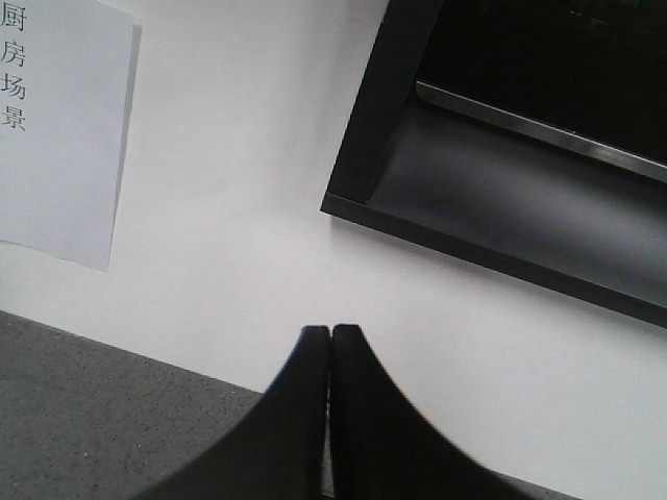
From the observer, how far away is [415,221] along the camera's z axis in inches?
18.43

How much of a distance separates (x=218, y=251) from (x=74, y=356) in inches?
9.37

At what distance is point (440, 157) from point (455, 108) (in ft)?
0.152

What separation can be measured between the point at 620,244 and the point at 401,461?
471 millimetres

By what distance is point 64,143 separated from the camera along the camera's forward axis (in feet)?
1.700

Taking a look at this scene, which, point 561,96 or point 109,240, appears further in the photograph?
point 109,240

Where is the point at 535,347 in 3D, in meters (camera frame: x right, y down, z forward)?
(0.210, 0.125, 0.569)

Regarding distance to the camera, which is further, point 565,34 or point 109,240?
point 109,240

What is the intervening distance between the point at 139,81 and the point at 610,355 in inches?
21.67

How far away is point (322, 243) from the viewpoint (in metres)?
0.543

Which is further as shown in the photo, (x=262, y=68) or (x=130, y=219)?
(x=130, y=219)

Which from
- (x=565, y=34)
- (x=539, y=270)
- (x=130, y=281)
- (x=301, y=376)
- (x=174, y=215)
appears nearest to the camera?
(x=301, y=376)

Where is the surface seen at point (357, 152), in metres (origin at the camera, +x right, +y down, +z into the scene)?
(0.014, -0.065, 0.426)

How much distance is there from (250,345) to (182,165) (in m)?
0.234

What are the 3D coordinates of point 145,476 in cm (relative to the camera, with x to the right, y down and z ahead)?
(-20.0, 25.0, 53.5)

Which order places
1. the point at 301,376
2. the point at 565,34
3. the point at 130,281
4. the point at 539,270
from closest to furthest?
the point at 301,376, the point at 565,34, the point at 539,270, the point at 130,281

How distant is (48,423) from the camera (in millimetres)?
552

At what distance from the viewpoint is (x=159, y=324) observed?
0.628 metres

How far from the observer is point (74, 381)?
23.71 inches

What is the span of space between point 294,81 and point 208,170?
0.127 metres

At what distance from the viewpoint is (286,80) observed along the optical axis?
0.467 meters

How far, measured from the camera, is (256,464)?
0.065 m

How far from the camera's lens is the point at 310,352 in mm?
101
